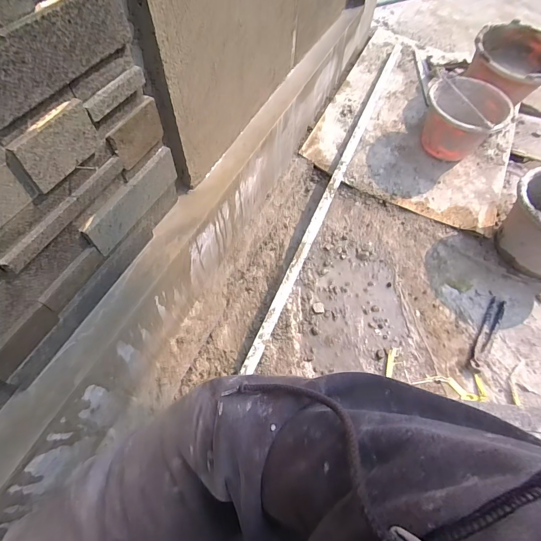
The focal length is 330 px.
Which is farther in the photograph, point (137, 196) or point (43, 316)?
point (137, 196)

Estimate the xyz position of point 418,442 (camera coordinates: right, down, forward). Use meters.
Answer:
(0.072, 0.084, 0.161)

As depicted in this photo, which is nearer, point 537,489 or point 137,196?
point 537,489

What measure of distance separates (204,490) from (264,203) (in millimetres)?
719

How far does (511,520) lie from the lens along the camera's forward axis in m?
0.117

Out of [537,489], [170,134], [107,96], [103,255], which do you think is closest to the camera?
[537,489]

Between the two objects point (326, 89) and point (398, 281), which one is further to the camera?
point (326, 89)

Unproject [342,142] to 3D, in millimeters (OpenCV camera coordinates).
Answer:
(223, -397, 1030)

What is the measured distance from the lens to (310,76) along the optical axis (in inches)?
34.86

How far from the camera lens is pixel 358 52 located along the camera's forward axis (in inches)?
48.36

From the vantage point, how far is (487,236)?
2.928 feet

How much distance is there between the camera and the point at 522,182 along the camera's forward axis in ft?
2.646

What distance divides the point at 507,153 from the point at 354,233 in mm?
591

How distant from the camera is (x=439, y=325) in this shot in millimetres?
788

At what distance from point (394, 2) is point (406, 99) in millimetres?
701

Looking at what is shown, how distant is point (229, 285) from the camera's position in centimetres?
79.1

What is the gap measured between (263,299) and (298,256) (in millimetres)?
137

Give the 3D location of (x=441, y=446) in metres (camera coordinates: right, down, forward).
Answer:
(0.080, 0.082, 0.154)

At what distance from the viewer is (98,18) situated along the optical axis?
351 mm

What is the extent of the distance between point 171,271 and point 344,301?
1.430 feet

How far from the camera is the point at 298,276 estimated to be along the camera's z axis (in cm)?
84.8

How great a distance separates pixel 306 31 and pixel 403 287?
71.9cm

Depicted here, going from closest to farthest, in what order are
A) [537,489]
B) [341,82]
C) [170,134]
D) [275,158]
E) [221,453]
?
[537,489] < [221,453] < [170,134] < [275,158] < [341,82]
